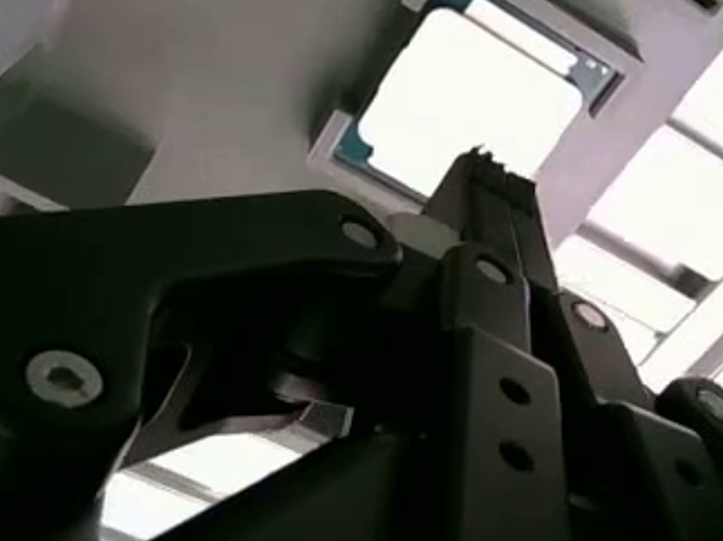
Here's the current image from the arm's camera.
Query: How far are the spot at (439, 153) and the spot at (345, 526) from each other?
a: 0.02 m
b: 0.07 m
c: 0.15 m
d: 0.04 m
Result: c
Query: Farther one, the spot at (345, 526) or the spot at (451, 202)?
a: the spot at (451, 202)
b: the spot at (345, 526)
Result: a
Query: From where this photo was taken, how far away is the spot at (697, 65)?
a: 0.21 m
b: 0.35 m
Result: a
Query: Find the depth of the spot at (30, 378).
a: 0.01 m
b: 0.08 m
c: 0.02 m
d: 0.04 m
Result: b
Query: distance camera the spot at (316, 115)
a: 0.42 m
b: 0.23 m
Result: b
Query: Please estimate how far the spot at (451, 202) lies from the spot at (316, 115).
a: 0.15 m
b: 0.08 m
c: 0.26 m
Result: b
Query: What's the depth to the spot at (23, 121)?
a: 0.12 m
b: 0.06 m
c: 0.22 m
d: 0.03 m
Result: c
